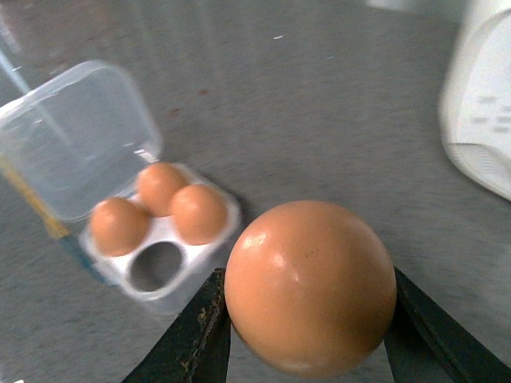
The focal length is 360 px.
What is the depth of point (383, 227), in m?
0.278
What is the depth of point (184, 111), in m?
0.430
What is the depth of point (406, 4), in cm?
49.5
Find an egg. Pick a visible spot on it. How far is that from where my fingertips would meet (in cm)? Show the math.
Where the fingertips would meet: at (295, 279), depth ≈ 10.0 cm
Egg: at (309, 279), depth ≈ 7.6 cm
Forward = object depth - fingertip depth = 7.6 - 10.0 = -2.4 cm
Right of the fingertips ≈ 0.1 cm
Down from the fingertips ≈ -0.5 cm
Distance = √(forward² + right² + down²) = √((-2.4)² + 0.1² + (-0.5)²) = 2.5 cm
